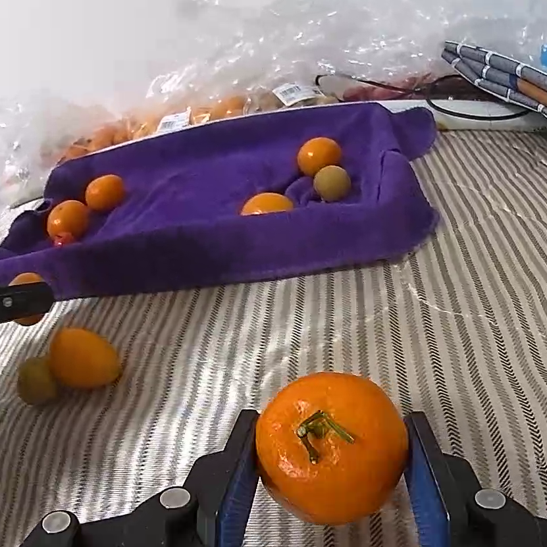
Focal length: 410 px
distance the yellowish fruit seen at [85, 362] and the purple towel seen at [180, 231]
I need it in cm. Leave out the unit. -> 8.9
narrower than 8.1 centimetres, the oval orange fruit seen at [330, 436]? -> yes
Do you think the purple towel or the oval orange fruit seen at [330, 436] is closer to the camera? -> oval orange fruit
